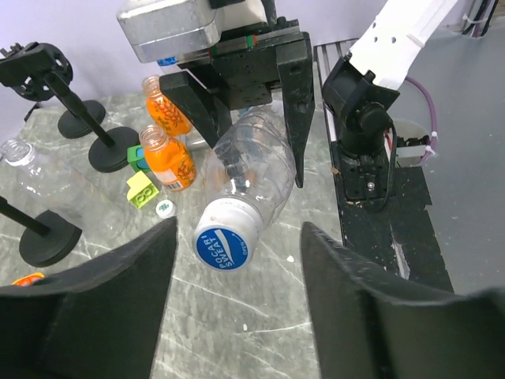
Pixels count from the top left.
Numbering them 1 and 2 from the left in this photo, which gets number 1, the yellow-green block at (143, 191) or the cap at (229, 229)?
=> the yellow-green block
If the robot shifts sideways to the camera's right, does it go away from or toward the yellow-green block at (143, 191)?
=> away from
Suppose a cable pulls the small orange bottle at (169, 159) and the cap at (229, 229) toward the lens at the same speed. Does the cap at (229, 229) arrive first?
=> yes
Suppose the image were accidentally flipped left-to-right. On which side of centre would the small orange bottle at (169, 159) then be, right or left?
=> right
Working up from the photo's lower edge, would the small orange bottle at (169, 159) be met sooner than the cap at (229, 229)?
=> no
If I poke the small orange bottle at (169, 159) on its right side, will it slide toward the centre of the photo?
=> no
